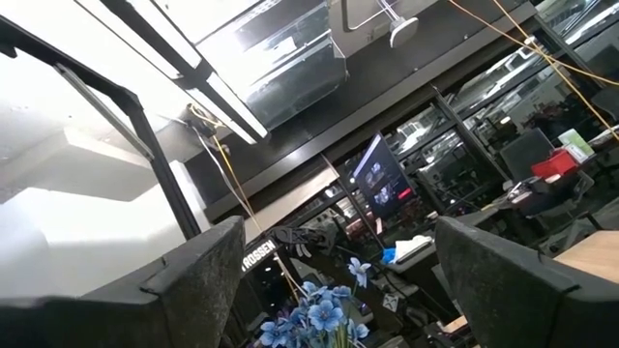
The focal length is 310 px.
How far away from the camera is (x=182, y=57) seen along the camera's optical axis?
5.289ft

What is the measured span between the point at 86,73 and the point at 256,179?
2.955 meters

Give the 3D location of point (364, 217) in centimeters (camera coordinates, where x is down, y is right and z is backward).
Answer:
(49.0, 56.6, -367.1)

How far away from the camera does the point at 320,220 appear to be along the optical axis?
377.5 centimetres

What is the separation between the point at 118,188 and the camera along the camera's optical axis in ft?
12.009

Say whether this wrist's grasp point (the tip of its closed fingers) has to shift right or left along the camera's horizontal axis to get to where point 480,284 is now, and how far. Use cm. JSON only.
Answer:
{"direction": "right", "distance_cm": 3.3}

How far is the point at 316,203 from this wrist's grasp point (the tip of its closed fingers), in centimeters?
372.3

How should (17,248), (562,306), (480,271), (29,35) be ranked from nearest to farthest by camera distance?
(562,306) → (480,271) → (29,35) → (17,248)

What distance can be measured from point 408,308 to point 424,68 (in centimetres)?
349.1

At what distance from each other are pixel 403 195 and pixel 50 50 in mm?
1245

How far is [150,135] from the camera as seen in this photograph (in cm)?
93.0

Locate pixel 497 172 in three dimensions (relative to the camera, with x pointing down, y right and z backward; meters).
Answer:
(-0.027, 2.081, -3.577)

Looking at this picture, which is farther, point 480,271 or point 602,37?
point 602,37

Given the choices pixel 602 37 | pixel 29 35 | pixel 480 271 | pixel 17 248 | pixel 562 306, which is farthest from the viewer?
pixel 602 37

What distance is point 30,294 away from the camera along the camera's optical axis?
2.625 meters

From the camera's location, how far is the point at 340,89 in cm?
376.3

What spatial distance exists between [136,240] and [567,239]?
4.545 m

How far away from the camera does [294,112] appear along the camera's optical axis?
3773mm

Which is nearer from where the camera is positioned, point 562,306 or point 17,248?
point 562,306

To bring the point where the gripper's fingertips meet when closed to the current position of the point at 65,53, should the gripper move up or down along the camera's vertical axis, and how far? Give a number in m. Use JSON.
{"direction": "up", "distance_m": 0.312}

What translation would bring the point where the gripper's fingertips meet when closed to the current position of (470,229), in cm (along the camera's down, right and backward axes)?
(-0.2, 3.5, 1.7)

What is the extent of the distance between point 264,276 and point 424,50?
3279 mm

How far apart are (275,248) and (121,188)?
12.384 ft

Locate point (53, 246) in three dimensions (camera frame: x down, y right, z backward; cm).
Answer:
(64.1, -233.0, -276.7)

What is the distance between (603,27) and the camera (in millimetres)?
3609

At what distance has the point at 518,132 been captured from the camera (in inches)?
144.53
